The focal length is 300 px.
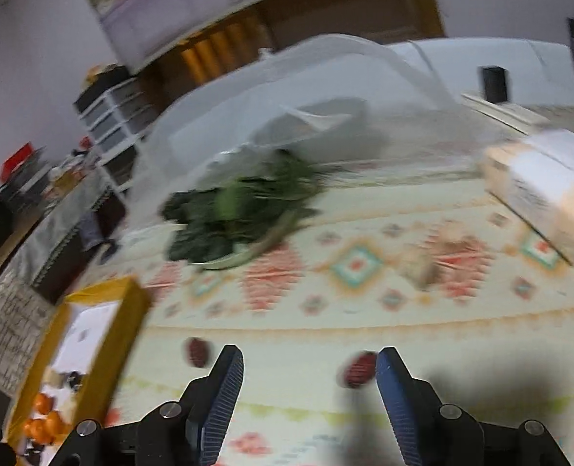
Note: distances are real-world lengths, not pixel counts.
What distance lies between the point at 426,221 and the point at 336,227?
103mm

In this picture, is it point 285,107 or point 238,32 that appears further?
point 238,32

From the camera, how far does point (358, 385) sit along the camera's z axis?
188 mm

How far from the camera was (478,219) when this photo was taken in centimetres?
26.2

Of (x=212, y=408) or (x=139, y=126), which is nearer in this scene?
(x=212, y=408)

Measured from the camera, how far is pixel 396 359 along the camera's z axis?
98mm

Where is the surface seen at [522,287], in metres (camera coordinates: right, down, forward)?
(0.190, 0.037, 0.185)

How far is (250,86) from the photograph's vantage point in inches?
18.84

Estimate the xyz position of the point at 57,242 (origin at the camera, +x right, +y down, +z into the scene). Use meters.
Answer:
(-1.191, -0.001, 1.222)

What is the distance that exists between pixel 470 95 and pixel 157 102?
1.626m

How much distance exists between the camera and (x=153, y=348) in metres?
0.305

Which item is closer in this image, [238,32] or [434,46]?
[434,46]

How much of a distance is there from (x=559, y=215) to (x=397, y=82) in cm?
25.8

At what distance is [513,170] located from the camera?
0.221 m

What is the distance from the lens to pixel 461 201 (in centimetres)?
29.1

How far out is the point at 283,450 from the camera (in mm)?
169

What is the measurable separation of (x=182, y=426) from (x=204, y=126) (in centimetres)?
55.4
